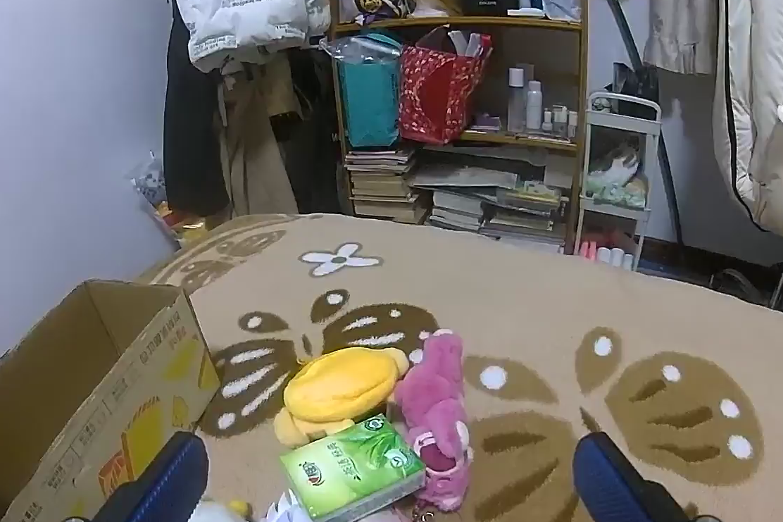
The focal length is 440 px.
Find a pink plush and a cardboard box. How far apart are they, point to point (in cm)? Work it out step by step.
Pink plush: at (429, 394), depth ≈ 28.7 cm
Cardboard box: at (116, 369), depth ≈ 25.3 cm
Difference across the image ≈ 21.4 cm
Depth difference = 28.7 - 25.3 = 3.4 cm
Straight-line distance = √(difference across the image² + depth difference²) = √(21.4² + 3.4²) = 21.7 cm
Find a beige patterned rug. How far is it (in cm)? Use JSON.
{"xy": [566, 330], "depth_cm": 42.6}
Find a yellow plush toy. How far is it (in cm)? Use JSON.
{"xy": [343, 384], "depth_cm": 29.4}
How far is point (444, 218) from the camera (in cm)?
126.9
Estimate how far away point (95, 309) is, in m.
0.373
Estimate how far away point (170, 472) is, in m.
0.082
